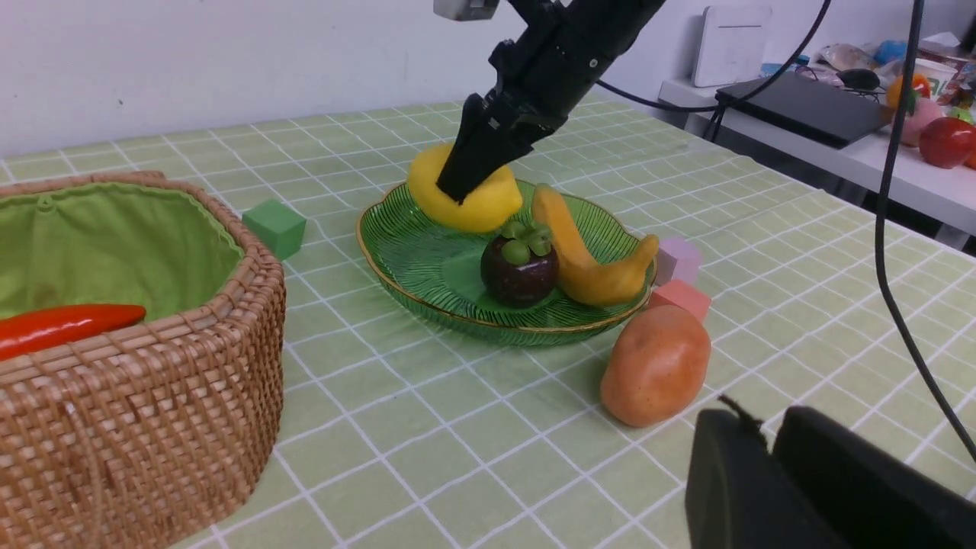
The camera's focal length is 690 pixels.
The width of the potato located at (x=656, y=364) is 6.0 cm.
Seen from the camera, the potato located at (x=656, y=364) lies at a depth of 42.4 cm.
